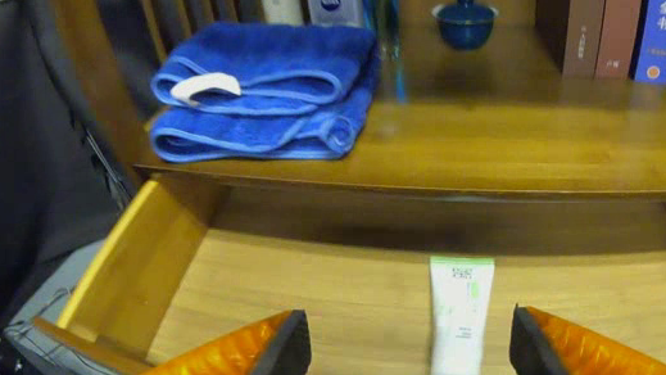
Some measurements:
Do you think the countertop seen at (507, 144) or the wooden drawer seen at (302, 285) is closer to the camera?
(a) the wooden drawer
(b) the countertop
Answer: b
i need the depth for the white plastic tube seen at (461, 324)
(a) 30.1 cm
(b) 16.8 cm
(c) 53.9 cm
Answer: a
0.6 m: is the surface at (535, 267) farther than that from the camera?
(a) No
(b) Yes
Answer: a
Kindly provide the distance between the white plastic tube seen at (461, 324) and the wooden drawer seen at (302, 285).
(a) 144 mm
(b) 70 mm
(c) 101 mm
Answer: a
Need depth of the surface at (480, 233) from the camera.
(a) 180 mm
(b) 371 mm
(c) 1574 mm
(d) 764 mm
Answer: b
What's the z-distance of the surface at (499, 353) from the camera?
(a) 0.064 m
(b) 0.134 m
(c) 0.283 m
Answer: c
